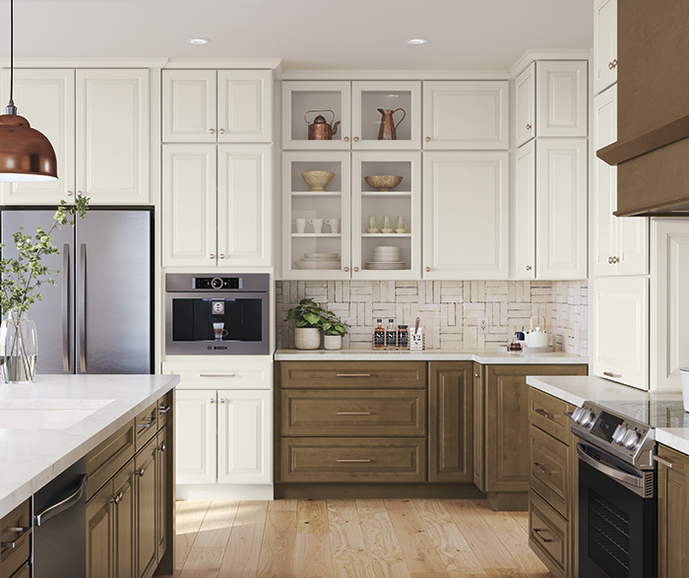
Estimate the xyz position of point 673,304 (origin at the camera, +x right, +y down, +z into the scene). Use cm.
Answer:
(129, 6, 253)

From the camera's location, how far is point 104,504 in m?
1.96

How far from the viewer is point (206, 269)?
3.94 metres

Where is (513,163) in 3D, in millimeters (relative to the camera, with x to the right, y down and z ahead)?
(1093, -809, 4172)

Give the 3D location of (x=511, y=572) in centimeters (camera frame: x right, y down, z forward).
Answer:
(77, 131, 298)

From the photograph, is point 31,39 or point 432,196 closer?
point 31,39

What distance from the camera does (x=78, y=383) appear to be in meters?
2.68

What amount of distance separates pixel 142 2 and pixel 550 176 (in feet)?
7.97

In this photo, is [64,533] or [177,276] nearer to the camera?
[64,533]

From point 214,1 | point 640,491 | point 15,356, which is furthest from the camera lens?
point 214,1

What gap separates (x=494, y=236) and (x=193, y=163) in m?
1.96

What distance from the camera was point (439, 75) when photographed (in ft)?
13.6

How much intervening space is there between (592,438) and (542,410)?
618 millimetres

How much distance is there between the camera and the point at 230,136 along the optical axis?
12.9 feet

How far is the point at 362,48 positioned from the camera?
12.3 ft

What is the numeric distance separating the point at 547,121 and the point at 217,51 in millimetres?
1996

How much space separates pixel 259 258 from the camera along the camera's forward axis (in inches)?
154

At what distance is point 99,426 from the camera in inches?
73.2

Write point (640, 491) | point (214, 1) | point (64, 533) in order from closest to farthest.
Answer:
point (64, 533), point (640, 491), point (214, 1)

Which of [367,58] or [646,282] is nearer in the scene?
[646,282]

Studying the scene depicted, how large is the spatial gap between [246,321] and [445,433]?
141 cm

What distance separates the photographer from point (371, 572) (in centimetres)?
296

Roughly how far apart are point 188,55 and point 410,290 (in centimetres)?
209
